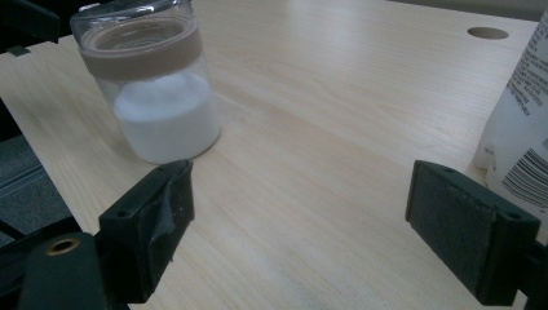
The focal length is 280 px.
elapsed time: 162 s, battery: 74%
Find the depth of the spot seen at (524, 122). In centimetres, please. A rough figure will do. Digits only. 16
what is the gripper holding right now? nothing, it's empty
Which lies at the greater depth: the jar seen at (158, 97) or point (173, 213)? jar seen at (158, 97)
What distance is point (215, 244) from the camera at in centimetres? A rough figure will do. Digits only. 18
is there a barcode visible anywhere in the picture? yes, there's a barcode on the white item at the right.
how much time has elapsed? 162 s
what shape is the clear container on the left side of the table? it's roughly cylindrical.
